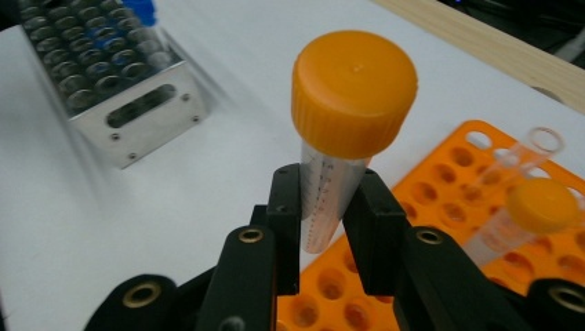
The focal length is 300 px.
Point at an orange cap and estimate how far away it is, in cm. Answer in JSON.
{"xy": [353, 73], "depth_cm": 4.8}
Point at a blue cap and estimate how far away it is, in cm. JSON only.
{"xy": [149, 18], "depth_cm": 23.1}
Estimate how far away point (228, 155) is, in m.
0.292
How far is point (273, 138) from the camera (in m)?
0.299
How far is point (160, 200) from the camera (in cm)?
27.1
